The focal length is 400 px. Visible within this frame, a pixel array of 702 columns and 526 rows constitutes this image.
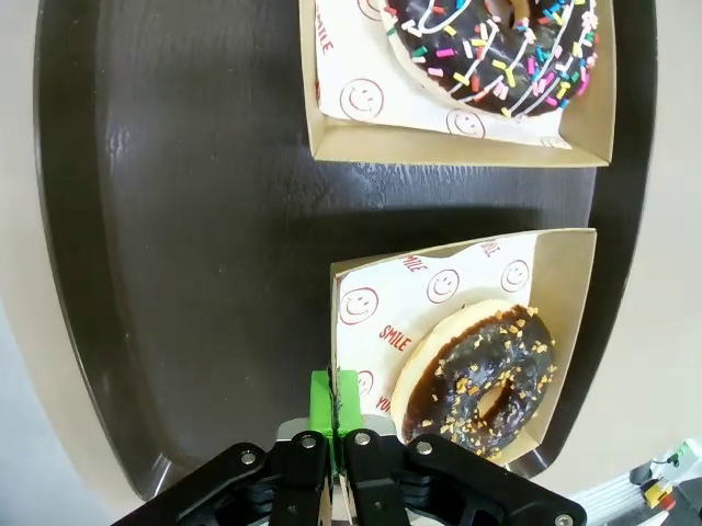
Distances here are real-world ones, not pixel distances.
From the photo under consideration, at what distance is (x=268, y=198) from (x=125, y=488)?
23.5cm

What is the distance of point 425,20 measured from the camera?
110mm

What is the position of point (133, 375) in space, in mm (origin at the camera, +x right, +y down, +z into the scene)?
(-116, 58, 194)

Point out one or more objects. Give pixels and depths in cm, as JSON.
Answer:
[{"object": "liner paper", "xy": [378, 301], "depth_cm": 15.6}]

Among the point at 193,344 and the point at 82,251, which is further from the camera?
the point at 193,344

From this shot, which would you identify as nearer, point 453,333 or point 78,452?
point 453,333

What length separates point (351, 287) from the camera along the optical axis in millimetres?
151

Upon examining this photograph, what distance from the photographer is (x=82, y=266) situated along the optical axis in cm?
16.0

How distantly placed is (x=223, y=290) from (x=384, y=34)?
0.135 meters

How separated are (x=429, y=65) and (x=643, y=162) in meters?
0.135

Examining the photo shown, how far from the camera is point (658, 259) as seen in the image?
22.7 cm

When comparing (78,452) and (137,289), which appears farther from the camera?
(78,452)

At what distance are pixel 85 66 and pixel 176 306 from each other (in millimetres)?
124

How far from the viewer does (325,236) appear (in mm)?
180

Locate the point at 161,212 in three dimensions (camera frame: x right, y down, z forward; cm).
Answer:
(-8.2, -2.7, 16.5)

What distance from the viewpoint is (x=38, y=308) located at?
173 millimetres

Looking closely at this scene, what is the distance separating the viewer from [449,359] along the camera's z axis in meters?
0.160

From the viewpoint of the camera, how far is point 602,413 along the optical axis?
27.7 centimetres
